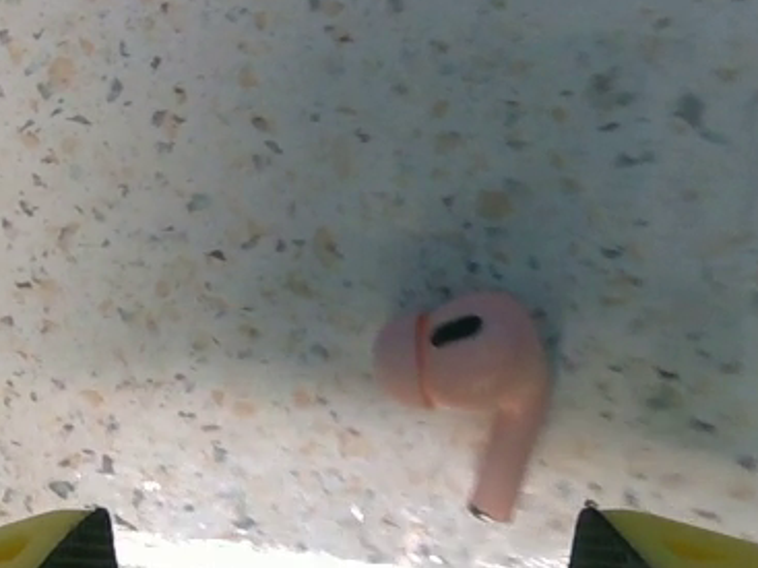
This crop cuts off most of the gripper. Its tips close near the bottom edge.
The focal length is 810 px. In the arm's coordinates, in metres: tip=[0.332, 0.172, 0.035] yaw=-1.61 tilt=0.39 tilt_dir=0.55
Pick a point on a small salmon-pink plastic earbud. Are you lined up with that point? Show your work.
Small salmon-pink plastic earbud: pixel (471, 354)
Spot straight below the gripper: (381, 460)
Error right in the image ~ 0.013 m
Error up in the image ~ 0.019 m
Image right, in the arm's axes = (cos(yaw), sin(yaw)) = (cos(-1.61), sin(-1.61)) = (-0.039, -0.999)
Image up, in the arm's axes = (-sin(yaw), cos(yaw)) = (0.999, -0.039)
Move = error right * image right + error up * image up = 0.013 * (-0.039, -0.999) + 0.019 * (0.999, -0.039) = (0.018, -0.014) m
Goal = tip + move = (0.332, 0.172) + (0.018, -0.014) = (0.350, 0.158) m
Distance to move = sqrt(0.018**2 + (-0.014)**2) = 0.023 m
Lined up (within 0.02 m)? 0.023 >= 0.02, so no
